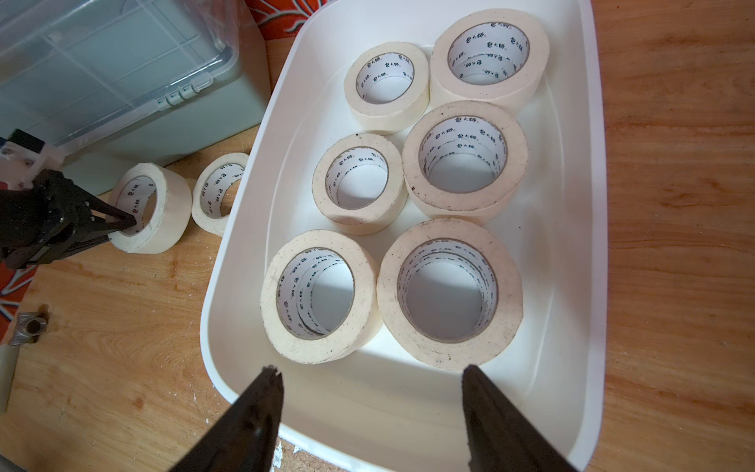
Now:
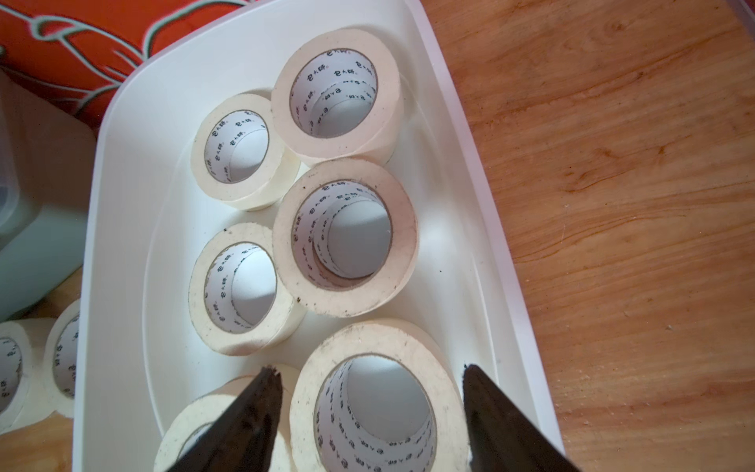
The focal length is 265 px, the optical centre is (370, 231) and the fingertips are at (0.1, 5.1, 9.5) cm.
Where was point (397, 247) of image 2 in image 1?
[505, 175]
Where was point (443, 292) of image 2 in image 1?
[516, 243]
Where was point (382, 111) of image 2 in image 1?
[525, 76]
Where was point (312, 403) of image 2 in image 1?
[402, 259]
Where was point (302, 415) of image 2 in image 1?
[392, 264]
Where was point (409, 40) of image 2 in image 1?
[565, 37]
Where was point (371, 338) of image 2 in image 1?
[463, 230]
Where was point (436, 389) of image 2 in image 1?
[505, 280]
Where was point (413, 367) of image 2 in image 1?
[492, 259]
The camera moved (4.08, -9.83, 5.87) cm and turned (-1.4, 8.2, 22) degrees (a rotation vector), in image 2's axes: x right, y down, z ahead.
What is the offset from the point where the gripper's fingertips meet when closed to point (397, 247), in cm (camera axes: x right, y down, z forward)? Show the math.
In image 1: (505, 175)
Lens distortion: small
Corrected for the turn = (505, 175) rotated by (1.4, -8.2, -22) degrees = (432, 134)
Parallax in y = 134 - 247 = -113 px
Pixels from centre = 134 - 231 = -97 px
Depth = (focal length × move down - pixels from centre × move ahead) / parallax = (265 × (-9.83) - (-97) × 5.87) / (-113) = (-2604.95 - (-569.39)) / (-113) = -2035.56 / (-113) = 18.0 cm
Right of the camera = (x - centre x) × depth / focal length = (397 - 370) × 18.0 / 265 = 1.8 cm
Down from the camera = (y - centre y) × depth / focal length = (247 - 231) × 18.0 / 265 = 1.1 cm
From the fingertips = (right, down, depth) - fingertips = (1.8, 1.1, 18.0) - (0.1, 5.1, 9.5) = (1.7, -4.0, 8.5) cm
Is that point where the fingertips would close? no
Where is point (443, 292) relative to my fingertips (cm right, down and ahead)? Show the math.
In image 1: (516, 243)
Lens distortion: small
Corrected for the turn = (516, 243) rotated by (1.4, -8.2, -22) degrees = (464, 191)
Parallax in y = 191 - 292 = -101 px
Pixels from centre = 191 - 231 = -40 px
Depth = (focal length × move down - pixels from centre × move ahead) / parallax = (265 × (-9.83) - (-40) × 5.87) / (-101) = (-2604.95 - (-234.8)) / (-101) = -2370.15 / (-101) = 23.5 cm
Right of the camera ≈ 6.4 cm
Down from the camera ≈ 5.0 cm
From the fingertips = (right, down, depth) - fingertips = (6.4, 5.0, 23.5) - (0.1, 5.1, 9.5) = (6.3, -0.1, 14.0) cm
Is that point where the fingertips would close? no
